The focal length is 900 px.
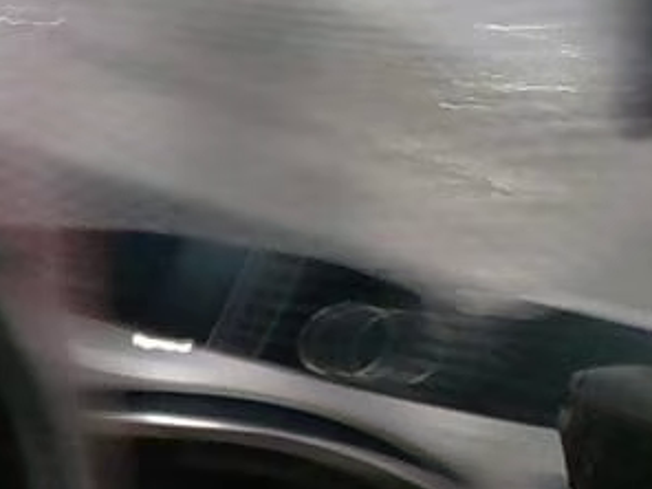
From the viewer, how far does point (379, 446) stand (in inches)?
20.95

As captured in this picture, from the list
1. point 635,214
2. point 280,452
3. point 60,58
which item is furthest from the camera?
point 280,452

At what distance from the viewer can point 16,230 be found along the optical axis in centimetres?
30.1

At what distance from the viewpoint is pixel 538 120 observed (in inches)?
11.55

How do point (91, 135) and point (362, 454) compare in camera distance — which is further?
point (362, 454)

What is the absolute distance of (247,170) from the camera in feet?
1.002

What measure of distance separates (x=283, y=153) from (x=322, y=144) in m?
0.013

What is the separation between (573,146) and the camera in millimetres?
302

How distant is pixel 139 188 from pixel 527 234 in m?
0.140

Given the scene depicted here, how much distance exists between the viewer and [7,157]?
273 millimetres

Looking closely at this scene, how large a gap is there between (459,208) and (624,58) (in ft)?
0.237

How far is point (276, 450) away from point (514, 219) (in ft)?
0.837

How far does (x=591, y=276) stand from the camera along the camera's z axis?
369 millimetres

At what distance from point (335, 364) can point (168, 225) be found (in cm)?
14.8

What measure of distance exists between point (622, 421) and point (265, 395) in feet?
1.270

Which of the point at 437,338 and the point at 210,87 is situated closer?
the point at 210,87

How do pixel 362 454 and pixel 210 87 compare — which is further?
pixel 362 454

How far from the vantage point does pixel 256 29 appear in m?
0.266

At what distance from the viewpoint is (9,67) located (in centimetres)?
25.1

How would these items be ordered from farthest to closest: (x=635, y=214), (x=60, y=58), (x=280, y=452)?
(x=280, y=452) > (x=635, y=214) > (x=60, y=58)

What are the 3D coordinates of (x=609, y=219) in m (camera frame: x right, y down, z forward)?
(0.097, -0.008, 0.332)

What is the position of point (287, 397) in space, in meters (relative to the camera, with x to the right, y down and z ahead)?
(-0.021, 0.082, 0.472)

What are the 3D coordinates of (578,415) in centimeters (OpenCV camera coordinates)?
(2.6, 1.8, 9.8)
